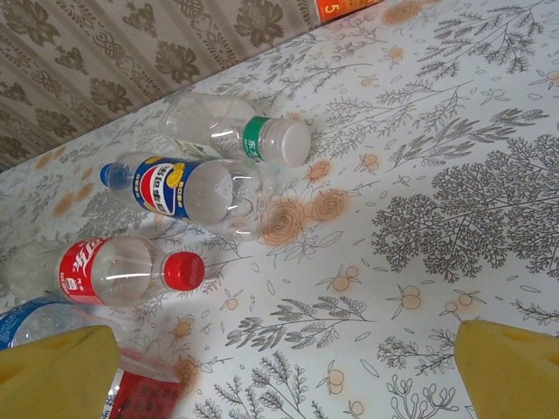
1. Compute the distance along the gripper's forward axis from the finger tips to the white cap. I need it in metres. Round it.
0.21 m
2. How far in the gripper's pointing direction does the red-capped Coca-Cola bottle lie beyond the fingertips? I need it in metres. Round it.
0.16 m
3. can u tell if the red-capped Coca-Cola bottle is left or right of gripper
Left
